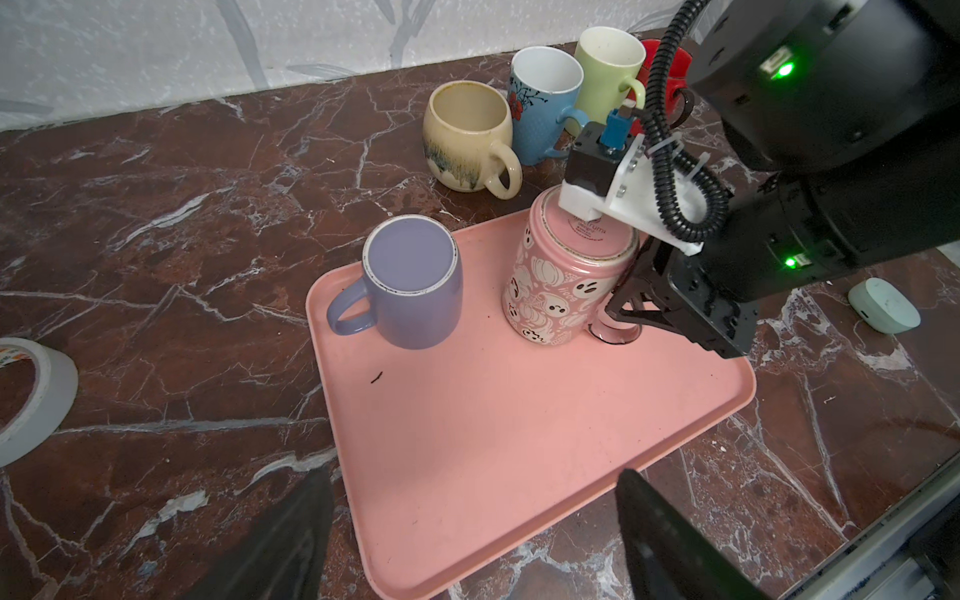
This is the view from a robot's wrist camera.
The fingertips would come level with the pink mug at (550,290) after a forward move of 7.2 inches.
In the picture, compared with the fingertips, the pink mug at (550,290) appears higher.
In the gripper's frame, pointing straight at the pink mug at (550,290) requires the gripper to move down.
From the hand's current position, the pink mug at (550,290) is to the right.
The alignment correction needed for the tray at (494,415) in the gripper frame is 0.7 inches to the right and 5.2 inches down.
